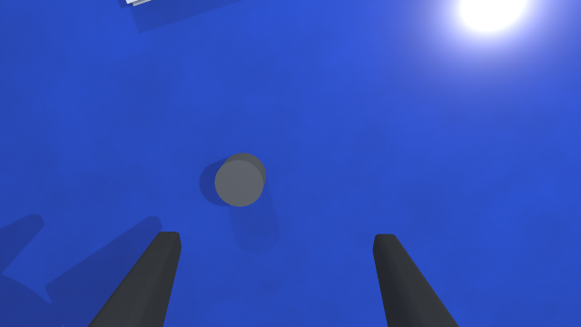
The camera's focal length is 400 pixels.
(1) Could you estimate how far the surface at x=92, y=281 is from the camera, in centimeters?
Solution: Around 29.9 centimeters
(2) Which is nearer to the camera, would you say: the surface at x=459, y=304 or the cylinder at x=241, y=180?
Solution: The cylinder at x=241, y=180
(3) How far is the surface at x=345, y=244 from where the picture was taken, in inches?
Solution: Around 11.3 inches
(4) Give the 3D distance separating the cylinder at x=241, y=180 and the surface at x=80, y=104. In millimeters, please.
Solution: Around 120 millimeters
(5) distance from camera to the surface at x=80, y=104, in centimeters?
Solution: Around 26.7 centimeters
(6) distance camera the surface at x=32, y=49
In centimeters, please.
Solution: Around 25.9 centimeters
